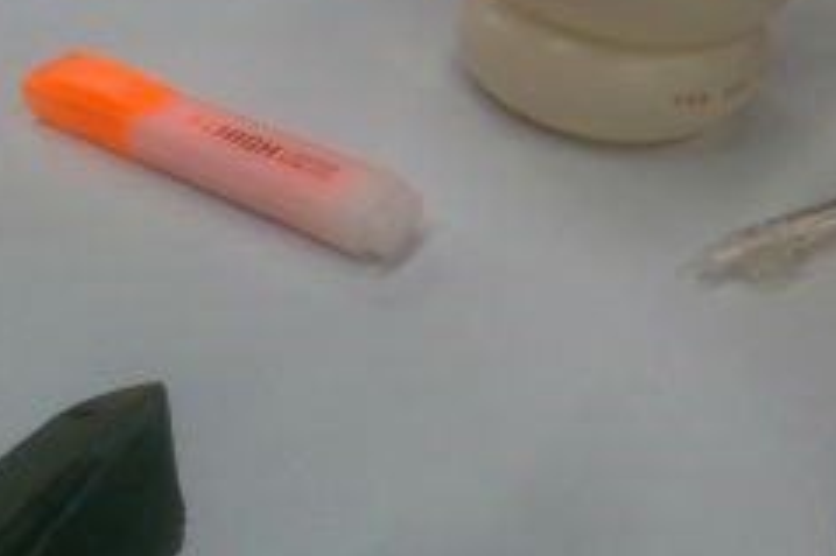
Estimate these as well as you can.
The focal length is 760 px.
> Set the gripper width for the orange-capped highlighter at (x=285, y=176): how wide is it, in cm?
The span of the orange-capped highlighter at (x=285, y=176) from edge to edge is 2.2 cm.
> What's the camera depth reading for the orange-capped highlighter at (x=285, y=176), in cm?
The orange-capped highlighter at (x=285, y=176) has a depth from the camera of 19.4 cm.
